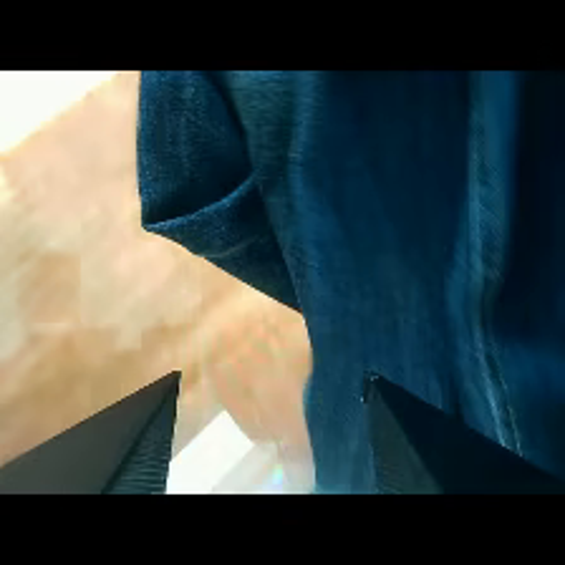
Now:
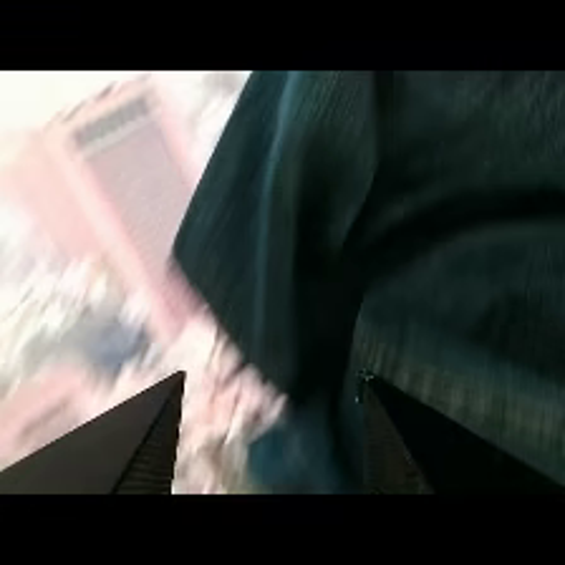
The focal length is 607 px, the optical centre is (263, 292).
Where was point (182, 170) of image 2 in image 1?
out of view
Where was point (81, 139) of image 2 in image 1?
out of view
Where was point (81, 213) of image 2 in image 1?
out of view
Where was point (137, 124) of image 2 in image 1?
out of view
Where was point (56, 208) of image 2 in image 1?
out of view
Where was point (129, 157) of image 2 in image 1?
out of view
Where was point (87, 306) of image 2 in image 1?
out of view
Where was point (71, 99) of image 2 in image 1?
out of view
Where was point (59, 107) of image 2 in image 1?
out of view
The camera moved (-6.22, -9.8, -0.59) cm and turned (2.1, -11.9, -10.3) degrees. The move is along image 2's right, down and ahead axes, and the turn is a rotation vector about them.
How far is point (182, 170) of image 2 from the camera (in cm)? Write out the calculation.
Same point in image 1: out of view, so can't triangulate
Depth by eye ≈ 24.6 cm
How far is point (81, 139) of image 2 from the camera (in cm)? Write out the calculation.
Same point in image 1: out of view, so can't triangulate
Depth by eye ≈ 24.2 cm
